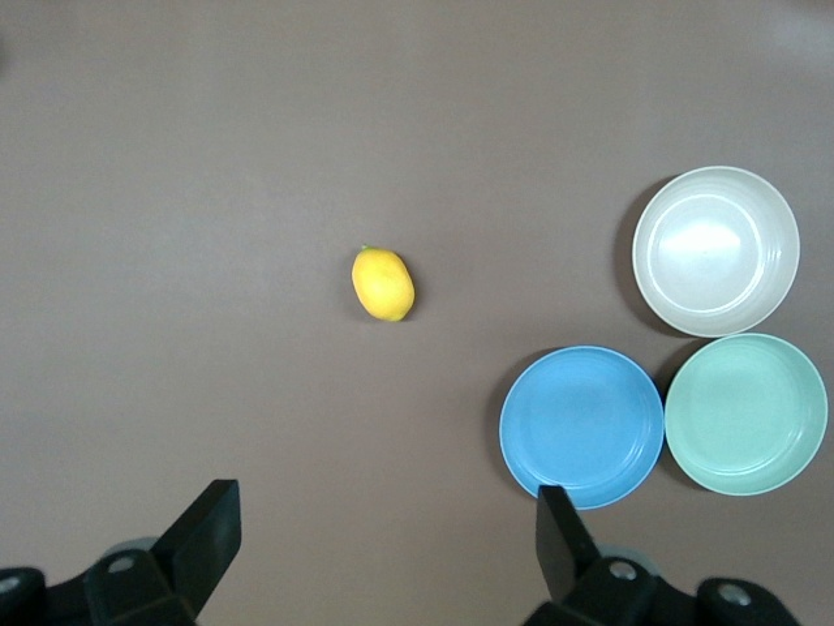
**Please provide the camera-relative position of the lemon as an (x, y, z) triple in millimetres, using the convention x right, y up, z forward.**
(-40, 35, 548)

